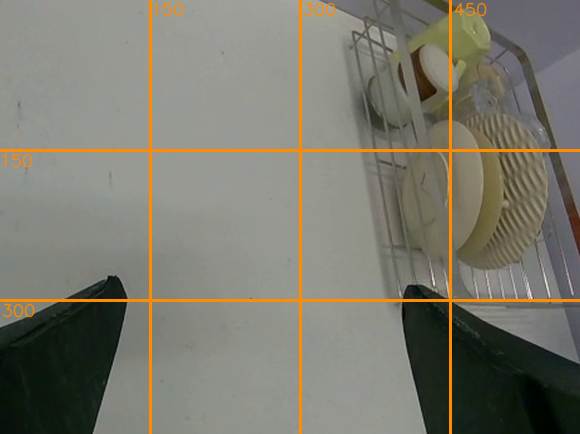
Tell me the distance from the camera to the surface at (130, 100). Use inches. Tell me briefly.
Maybe 17.5 inches.

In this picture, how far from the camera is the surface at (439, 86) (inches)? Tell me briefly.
Somewhere near 22.4 inches.

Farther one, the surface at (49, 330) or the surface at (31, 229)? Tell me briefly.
The surface at (31, 229).

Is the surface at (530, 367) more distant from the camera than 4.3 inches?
No

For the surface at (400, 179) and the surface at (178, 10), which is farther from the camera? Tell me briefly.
Probably the surface at (400, 179).

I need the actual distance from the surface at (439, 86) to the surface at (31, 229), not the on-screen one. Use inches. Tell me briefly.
My estimate is 17.6 inches.

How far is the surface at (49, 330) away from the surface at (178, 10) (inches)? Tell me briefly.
It's about 19.1 inches.

